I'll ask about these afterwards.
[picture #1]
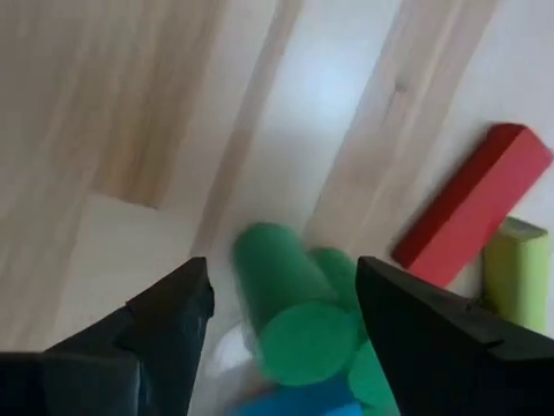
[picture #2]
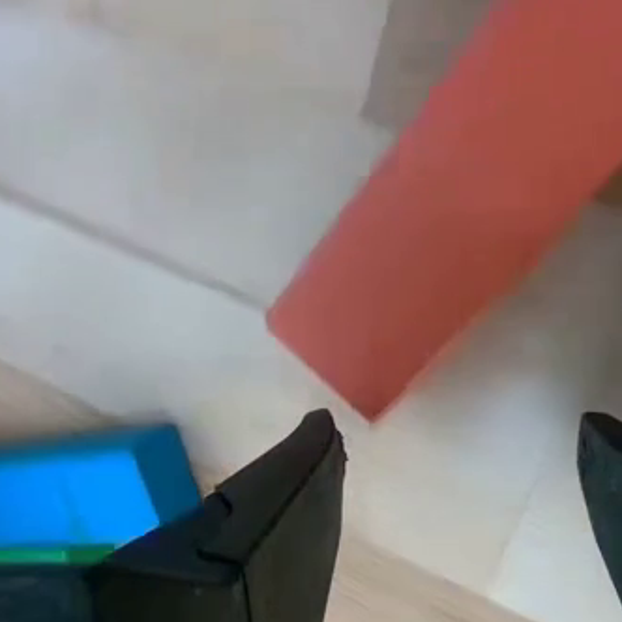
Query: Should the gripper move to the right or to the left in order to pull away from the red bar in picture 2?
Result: Left
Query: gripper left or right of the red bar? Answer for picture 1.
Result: Left
